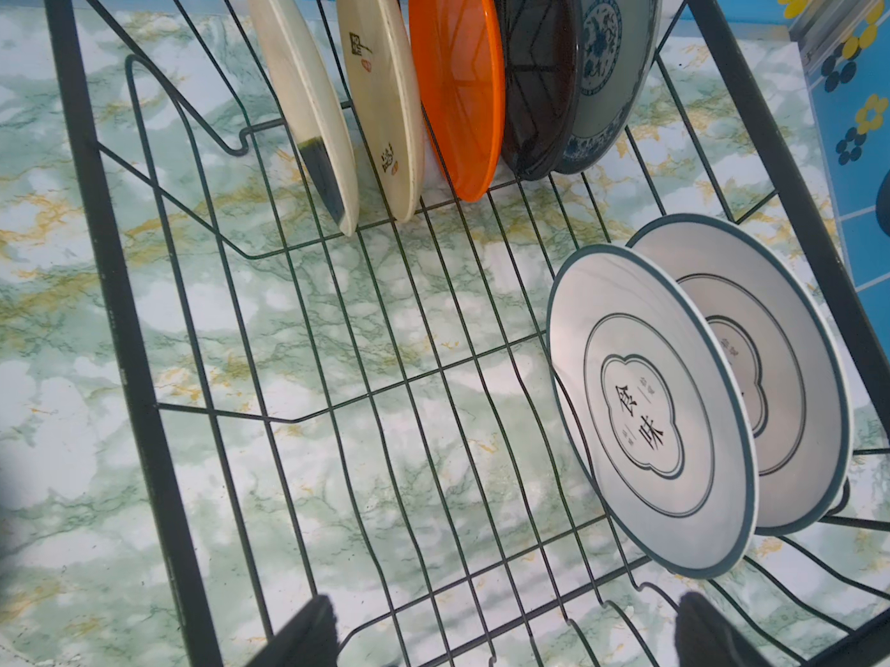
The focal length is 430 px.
From the end effector fingertips to the frontmost large plate at pixel (x=647, y=392) it is 16.5 cm.
For the fingertips to be even with the orange plate at pixel (x=464, y=54), the arm must advance 25.0 cm.
To aim the arm at the orange plate at pixel (x=464, y=54), jog it 2.1 cm left and 13.5 cm up.
